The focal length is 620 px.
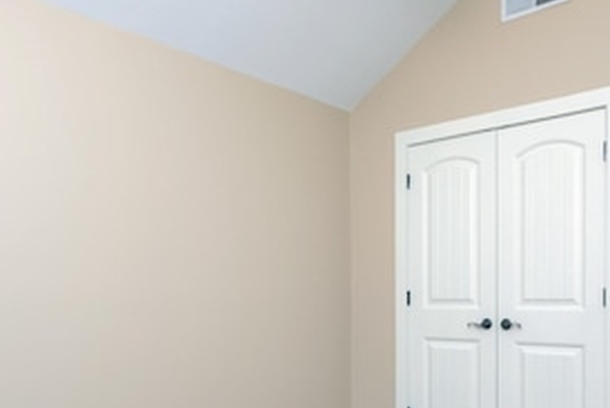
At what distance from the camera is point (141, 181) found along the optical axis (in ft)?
10.5

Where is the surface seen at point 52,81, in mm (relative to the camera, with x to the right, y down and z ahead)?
(-1106, -509, 2962)

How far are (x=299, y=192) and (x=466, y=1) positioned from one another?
1.51 metres

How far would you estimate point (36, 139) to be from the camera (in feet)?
9.42

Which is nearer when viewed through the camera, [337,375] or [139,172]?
[139,172]

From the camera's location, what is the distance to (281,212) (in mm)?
3858

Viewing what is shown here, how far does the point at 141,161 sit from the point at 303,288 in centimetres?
130

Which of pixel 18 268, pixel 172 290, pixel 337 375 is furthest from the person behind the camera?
pixel 337 375

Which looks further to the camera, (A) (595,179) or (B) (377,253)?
(B) (377,253)

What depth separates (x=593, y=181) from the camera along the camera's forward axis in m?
3.17

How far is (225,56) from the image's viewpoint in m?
3.61

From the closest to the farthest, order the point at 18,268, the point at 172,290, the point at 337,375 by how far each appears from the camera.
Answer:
the point at 18,268
the point at 172,290
the point at 337,375

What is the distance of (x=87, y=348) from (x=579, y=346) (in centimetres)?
249

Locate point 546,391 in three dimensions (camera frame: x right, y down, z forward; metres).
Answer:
(1.34, 1.03, 3.19)

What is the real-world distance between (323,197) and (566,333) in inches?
69.4

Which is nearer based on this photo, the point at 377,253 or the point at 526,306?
the point at 526,306

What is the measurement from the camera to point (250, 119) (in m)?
3.78

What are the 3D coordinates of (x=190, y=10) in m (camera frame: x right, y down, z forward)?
(-0.55, -0.91, 3.30)

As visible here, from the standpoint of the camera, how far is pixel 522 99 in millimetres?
3517

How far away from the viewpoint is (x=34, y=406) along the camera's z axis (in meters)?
2.68

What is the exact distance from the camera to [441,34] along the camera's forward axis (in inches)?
156

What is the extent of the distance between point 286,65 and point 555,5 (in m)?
1.52

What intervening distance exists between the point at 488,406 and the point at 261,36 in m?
2.46
